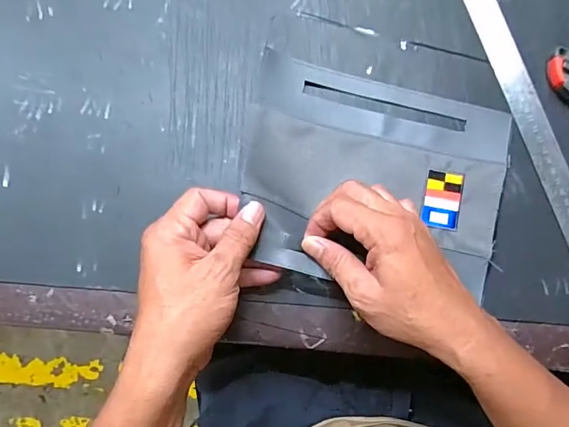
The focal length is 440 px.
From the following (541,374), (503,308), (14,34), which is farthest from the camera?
(14,34)

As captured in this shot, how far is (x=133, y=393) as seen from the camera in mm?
267

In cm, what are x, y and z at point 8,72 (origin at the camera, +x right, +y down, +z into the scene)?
(-21.3, -10.6, 39.5)

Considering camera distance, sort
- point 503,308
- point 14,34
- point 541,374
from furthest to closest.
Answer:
point 14,34 → point 503,308 → point 541,374

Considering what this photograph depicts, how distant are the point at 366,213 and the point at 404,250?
0.121 ft

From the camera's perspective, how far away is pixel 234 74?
15.49 inches

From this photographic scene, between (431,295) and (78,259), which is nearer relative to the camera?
(431,295)

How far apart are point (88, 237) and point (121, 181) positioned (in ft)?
0.167

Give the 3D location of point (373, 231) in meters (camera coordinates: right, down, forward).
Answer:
(0.060, 0.013, 0.289)

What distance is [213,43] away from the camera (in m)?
0.399

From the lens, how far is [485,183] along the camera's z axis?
36.8cm

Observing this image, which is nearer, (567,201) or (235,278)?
(235,278)

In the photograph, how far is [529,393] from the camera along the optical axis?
25.6cm

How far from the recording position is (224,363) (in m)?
0.432

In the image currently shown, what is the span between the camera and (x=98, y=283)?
0.364 metres

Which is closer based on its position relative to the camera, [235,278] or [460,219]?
[235,278]

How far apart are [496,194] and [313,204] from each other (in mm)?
159

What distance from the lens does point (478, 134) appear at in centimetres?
37.8

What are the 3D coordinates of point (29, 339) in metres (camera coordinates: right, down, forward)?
(-0.617, 0.316, 1.126)

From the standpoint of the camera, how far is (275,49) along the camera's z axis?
0.392m

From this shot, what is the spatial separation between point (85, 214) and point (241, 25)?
0.655 feet

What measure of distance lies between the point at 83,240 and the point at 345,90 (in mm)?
246

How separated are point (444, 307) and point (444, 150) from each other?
0.158m
